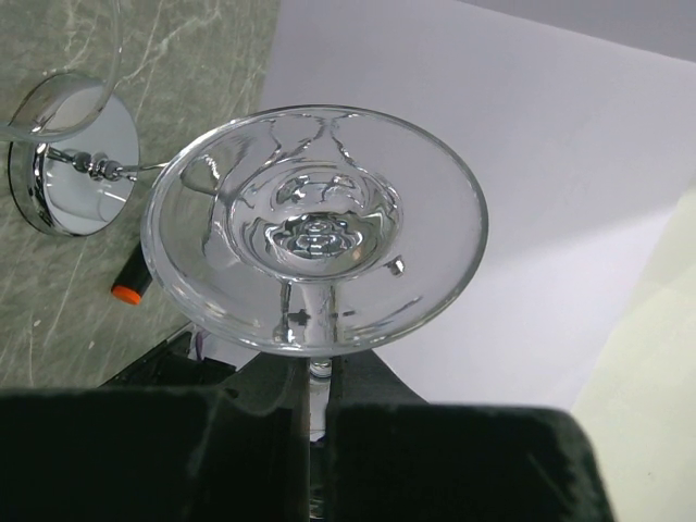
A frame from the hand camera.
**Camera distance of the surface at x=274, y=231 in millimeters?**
134

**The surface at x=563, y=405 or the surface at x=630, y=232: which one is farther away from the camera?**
surface at x=563, y=405

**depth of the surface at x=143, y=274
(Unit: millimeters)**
529

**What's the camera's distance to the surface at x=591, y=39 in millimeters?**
792

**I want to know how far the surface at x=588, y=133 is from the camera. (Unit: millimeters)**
835

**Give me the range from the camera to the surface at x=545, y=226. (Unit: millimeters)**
895

